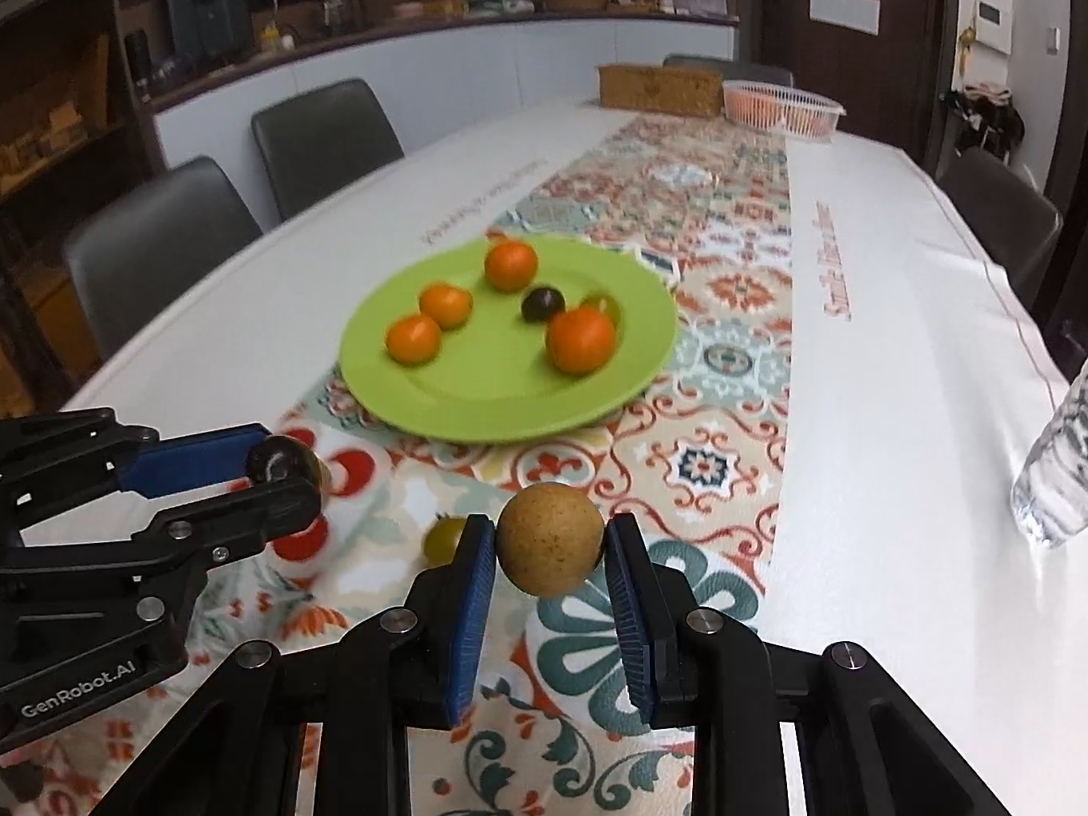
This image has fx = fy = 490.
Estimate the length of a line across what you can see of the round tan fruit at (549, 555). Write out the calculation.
Real size ≈ 2.9 cm
Edge pixels: (548, 599), (552, 482)
Size in pixels = √((552 - 548)² + (599 - 482)²) = 117 px
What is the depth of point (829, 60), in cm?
156.8
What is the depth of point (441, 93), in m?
1.38
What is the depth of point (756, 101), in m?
0.77
